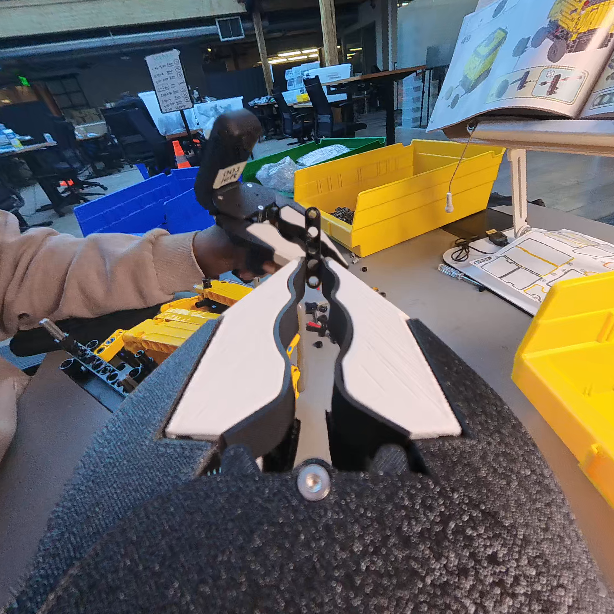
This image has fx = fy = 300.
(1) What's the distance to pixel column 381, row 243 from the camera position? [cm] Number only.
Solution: 43.9
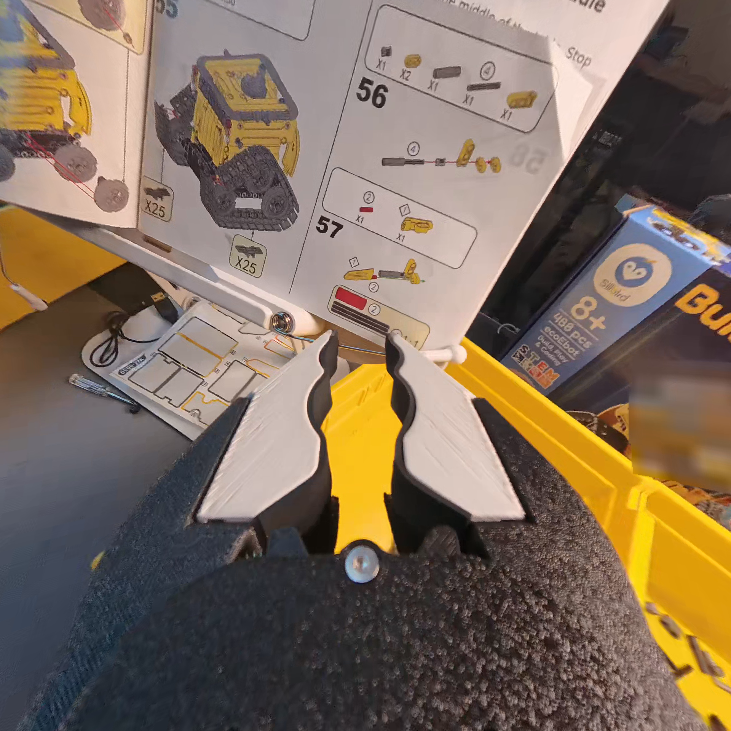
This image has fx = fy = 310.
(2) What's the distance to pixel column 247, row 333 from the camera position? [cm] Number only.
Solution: 33.2
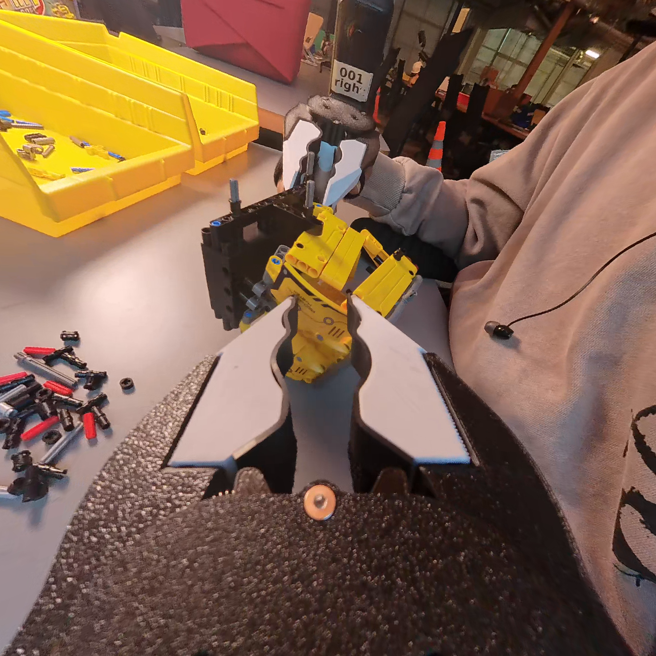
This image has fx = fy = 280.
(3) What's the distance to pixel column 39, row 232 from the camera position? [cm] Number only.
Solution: 25.9
